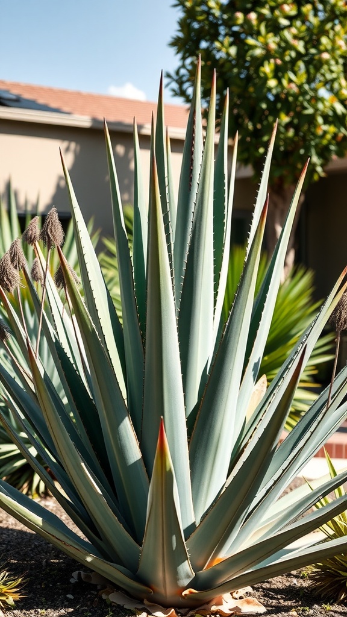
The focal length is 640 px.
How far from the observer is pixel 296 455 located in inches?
91.3

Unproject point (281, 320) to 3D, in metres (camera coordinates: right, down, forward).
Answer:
(0.85, 0.09, 5.06)

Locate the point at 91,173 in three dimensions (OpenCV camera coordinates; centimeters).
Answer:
(-107, -176, 837)

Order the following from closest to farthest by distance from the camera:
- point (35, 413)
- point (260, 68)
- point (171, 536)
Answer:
point (171, 536) → point (35, 413) → point (260, 68)

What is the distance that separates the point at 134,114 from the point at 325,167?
17.9 ft

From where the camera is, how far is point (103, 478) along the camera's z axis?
240 centimetres

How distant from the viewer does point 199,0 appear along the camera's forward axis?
7.22 m

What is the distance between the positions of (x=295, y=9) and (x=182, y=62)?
1429mm

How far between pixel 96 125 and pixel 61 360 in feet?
20.5

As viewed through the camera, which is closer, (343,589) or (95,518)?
(95,518)

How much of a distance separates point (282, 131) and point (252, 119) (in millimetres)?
450

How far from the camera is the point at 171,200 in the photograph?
2.66m

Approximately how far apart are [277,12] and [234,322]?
5.71 metres

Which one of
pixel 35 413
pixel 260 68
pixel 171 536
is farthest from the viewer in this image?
pixel 260 68

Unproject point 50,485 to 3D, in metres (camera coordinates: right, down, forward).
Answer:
(-0.45, 0.64, 2.34)

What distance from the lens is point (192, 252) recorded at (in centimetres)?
229

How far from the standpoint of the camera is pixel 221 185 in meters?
2.67

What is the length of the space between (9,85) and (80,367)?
35.5 ft

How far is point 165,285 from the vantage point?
202 centimetres

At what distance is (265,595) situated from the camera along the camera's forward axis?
2.67 metres

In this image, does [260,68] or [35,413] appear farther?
[260,68]

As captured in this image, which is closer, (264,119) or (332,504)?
(332,504)

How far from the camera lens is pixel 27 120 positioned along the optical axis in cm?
771
